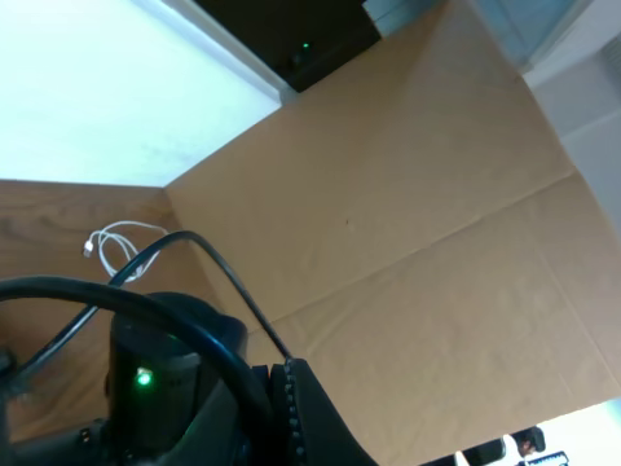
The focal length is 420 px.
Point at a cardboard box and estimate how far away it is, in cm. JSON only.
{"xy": [396, 211], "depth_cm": 85.0}
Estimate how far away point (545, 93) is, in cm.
289.3
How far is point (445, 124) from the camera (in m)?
0.803
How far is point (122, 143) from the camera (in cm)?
71.5
